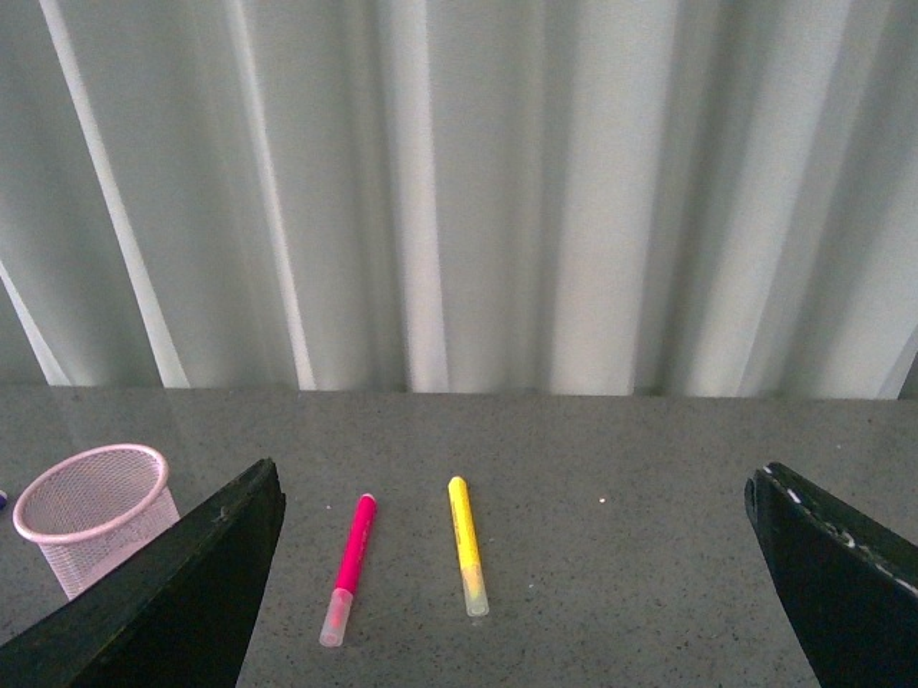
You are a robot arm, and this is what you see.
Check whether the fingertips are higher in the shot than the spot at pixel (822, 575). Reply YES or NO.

YES.

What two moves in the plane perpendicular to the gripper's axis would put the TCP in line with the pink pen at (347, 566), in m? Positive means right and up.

-0.093, -0.285

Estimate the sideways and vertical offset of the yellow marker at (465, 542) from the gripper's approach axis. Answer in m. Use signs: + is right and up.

-0.005, -0.283

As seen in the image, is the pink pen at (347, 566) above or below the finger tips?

Below.

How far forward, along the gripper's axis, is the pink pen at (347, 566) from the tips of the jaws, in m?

0.213

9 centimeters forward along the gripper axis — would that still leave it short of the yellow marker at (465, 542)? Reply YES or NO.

YES.

